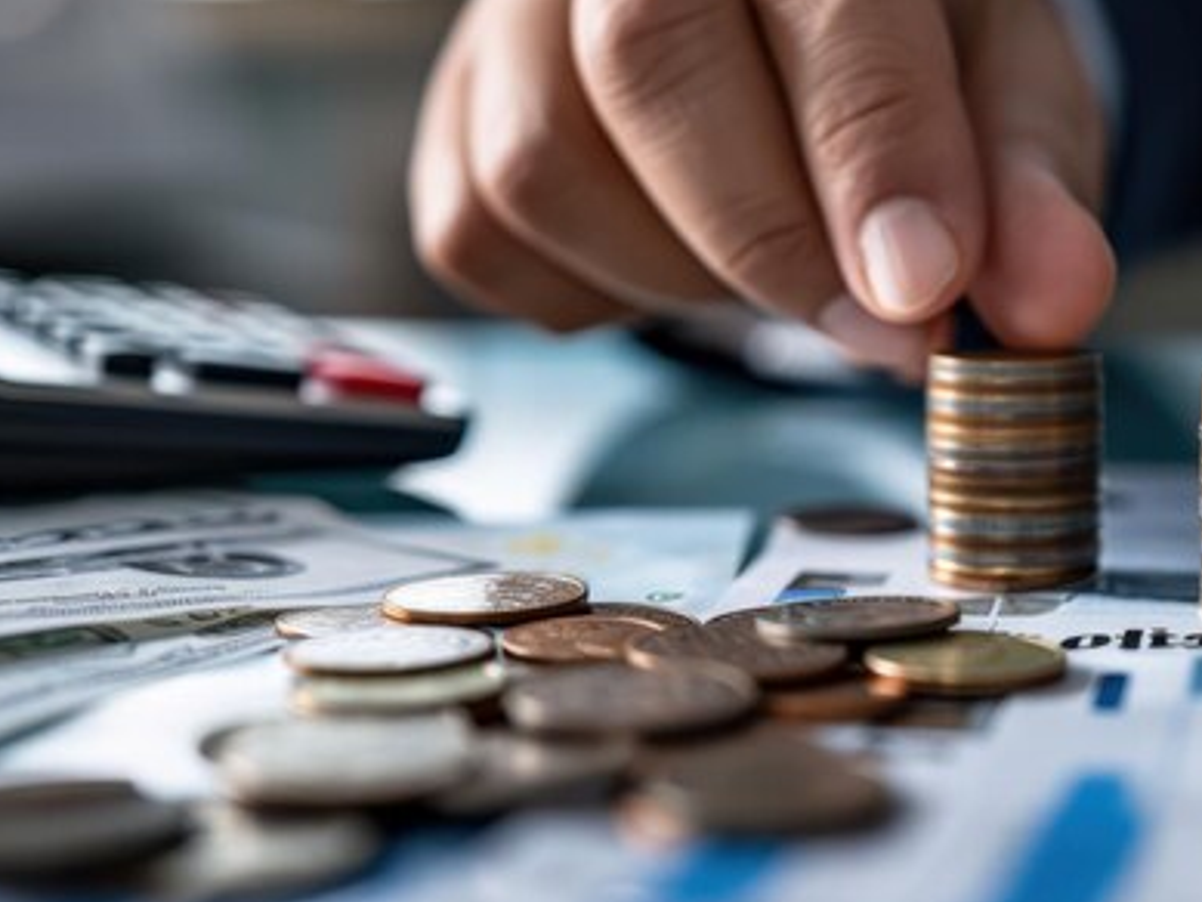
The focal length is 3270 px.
Q1. The gold colored coin at (968, 662) or the silver coin at (44, 829): which one is nearer the camera?
A1. The silver coin is in front.

Q2. how long is the gold colored coin at (968, 662)
Report lengths in metres.
A2. Approximately 0.021 meters.

Q3. What is the true 3D distance from the silver coin at (44, 829) to the gold colored coin at (968, 662), in metres?
A3. Just about 0.102 meters.

